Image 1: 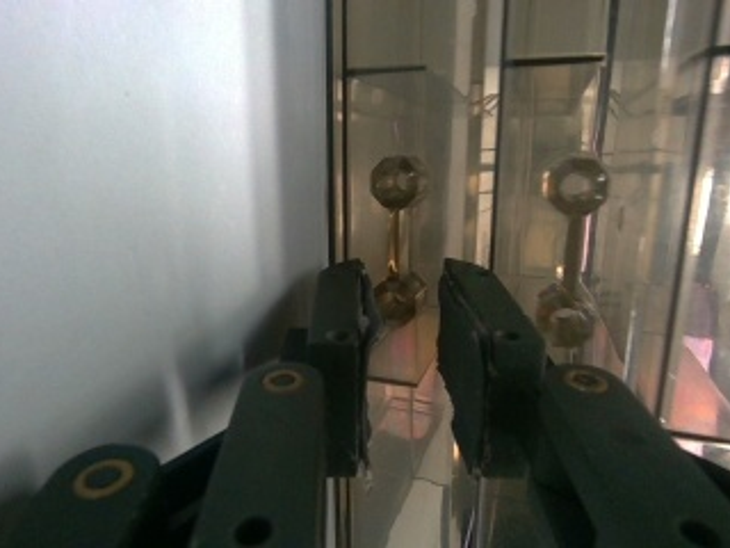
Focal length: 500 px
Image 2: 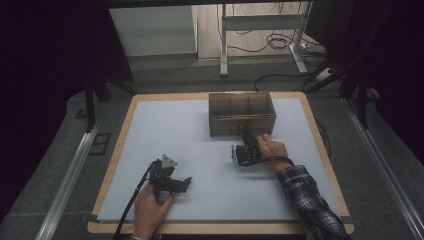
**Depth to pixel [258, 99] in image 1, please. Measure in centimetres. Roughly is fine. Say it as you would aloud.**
eight centimetres

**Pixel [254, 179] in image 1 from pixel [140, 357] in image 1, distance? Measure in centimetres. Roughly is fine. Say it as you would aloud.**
four centimetres

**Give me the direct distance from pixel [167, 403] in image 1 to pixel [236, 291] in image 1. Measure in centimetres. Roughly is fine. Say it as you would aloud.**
two centimetres

